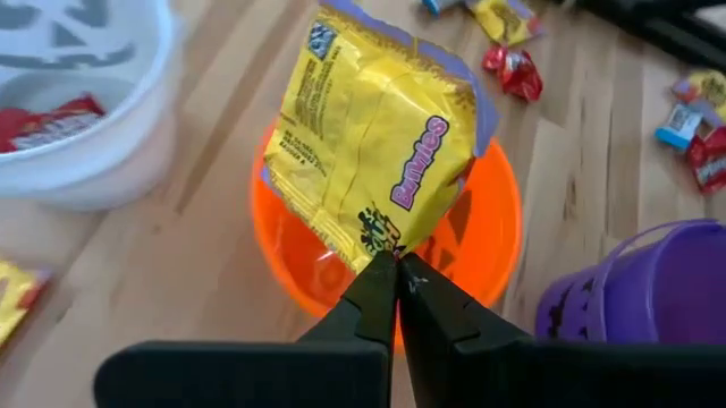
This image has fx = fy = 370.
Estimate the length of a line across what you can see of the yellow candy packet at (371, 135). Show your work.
Physical size ≈ 6.7 cm
Opposite edges: (319, 236), (420, 41)
Size in the image = √((420 − 319)² + (236 − 41)²) = 220 px
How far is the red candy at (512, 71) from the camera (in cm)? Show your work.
Physical size ≈ 6.4 cm
Opposite edges: (483, 61), (541, 81)
Size in the image = √((541 − 483)² + (81 − 61)²) = 61 px
Depth = focal length × physical size / size in the image = 370 × 6.4 / 61 = 38.8 cm
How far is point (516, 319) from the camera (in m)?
0.311
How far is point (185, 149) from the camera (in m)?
0.285
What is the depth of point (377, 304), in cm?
7.1
